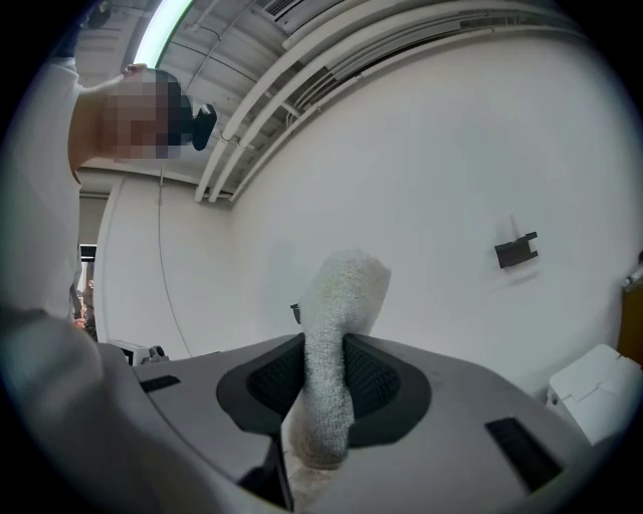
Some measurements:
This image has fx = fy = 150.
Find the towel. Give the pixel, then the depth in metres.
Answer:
(348,292), 0.1m
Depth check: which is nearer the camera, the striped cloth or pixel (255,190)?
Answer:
Striped cloth not visible
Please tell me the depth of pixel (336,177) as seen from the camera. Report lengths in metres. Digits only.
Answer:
1.0
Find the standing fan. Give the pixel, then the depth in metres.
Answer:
Not found
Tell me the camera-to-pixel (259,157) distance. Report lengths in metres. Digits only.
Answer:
1.7
